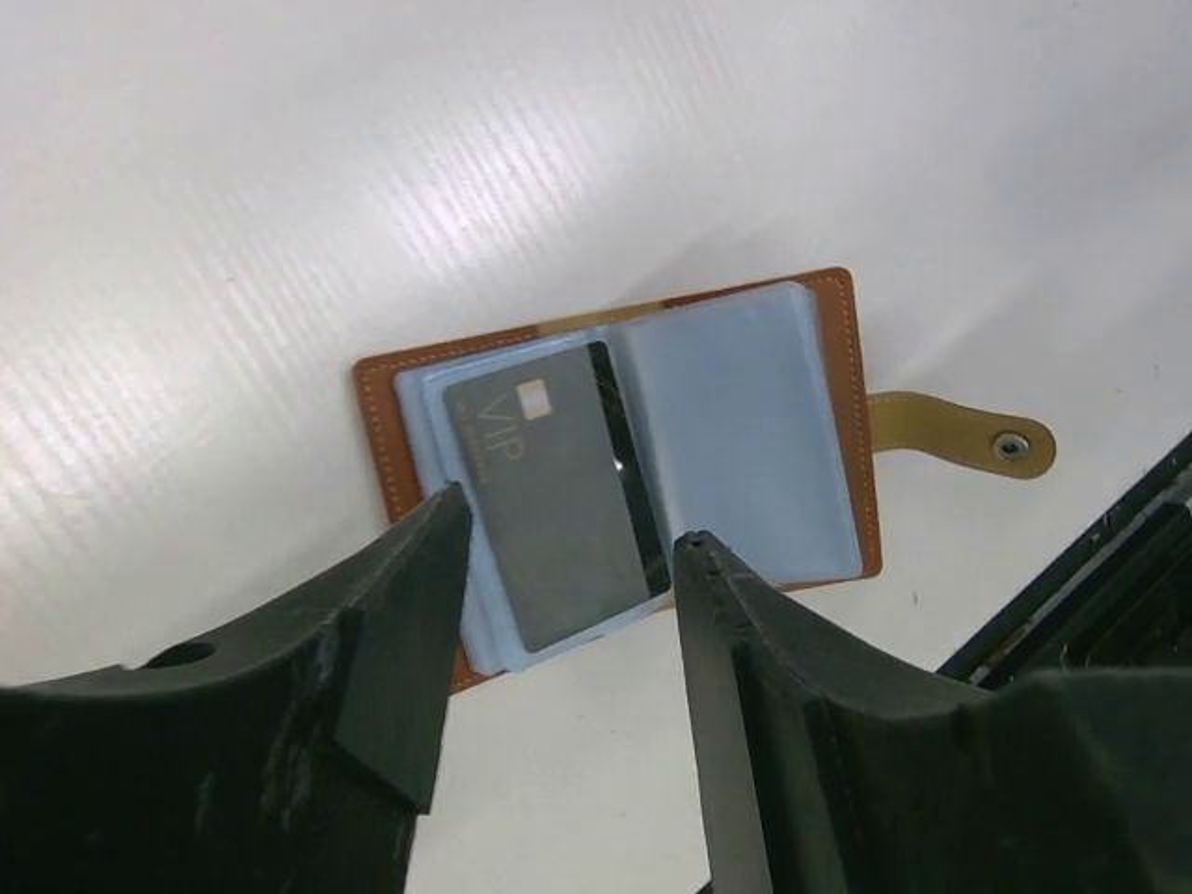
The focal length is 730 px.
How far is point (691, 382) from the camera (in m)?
0.22
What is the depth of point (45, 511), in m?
0.18
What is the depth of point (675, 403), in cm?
22.4
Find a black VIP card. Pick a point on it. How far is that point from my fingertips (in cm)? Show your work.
Where the fingertips would meet: at (569, 548), depth ~ 14.9 cm
Black VIP card: at (541, 427), depth ~ 21.9 cm
Ahead = object depth - fingertip depth = 21.9 - 14.9 = 7.0 cm
Right of the fingertips ~ -1.2 cm
Down from the fingertips ~ -2.7 cm
Distance = sqrt(ahead**2 + right**2 + down**2) = sqrt(7.0**2 + (-1.2)**2 + (-2.7)**2) = 7.6 cm
